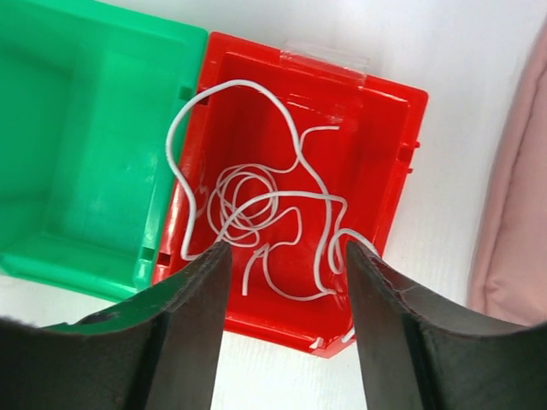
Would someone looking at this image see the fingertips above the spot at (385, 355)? Yes.
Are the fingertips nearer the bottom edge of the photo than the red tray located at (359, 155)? Yes.
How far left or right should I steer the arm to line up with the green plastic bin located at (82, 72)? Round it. About 15 cm left.
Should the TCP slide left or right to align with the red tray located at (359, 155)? Easy: right.
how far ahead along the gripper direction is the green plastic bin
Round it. 16 cm.
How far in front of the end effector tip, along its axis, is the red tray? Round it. About 11 cm, forward only.
